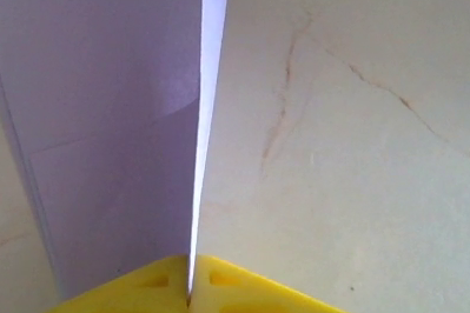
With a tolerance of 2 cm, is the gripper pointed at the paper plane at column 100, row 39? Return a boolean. False
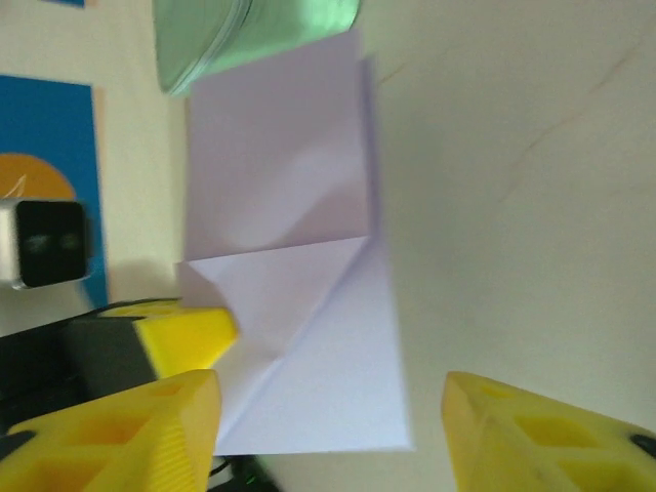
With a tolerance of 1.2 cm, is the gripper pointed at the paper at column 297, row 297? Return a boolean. False
